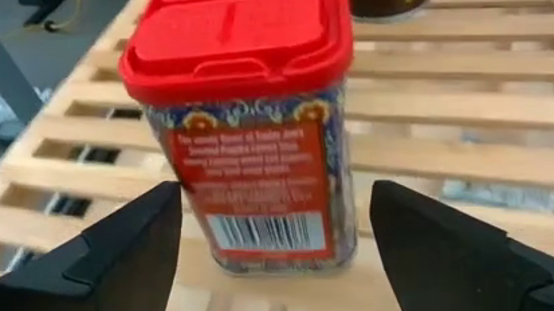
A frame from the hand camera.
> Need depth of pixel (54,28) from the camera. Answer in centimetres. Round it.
about 227 centimeters
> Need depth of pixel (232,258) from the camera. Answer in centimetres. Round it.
about 14 centimeters
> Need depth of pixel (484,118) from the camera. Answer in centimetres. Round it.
about 17 centimeters
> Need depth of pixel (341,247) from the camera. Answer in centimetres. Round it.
about 13 centimeters
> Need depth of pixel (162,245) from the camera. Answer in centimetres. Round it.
about 9 centimeters
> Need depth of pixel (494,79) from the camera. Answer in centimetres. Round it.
about 19 centimeters
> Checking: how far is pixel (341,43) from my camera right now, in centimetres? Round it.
about 9 centimeters
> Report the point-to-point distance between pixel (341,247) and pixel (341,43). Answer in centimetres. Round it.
about 7 centimeters
